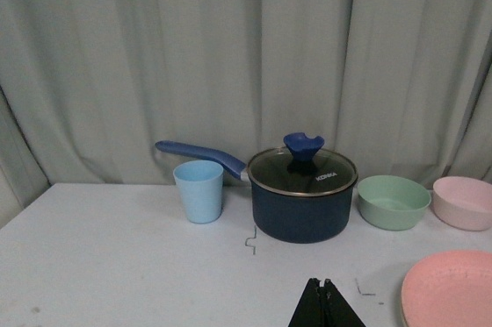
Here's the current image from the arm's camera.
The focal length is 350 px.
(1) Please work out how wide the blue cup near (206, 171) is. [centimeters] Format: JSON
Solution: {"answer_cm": 6.3}
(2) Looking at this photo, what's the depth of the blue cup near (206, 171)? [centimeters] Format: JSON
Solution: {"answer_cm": 57.2}
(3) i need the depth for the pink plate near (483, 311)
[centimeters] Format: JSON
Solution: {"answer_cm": 40.3}
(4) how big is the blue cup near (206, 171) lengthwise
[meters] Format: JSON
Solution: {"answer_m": 0.101}
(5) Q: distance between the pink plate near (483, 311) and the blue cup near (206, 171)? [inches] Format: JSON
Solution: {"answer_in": 17.1}
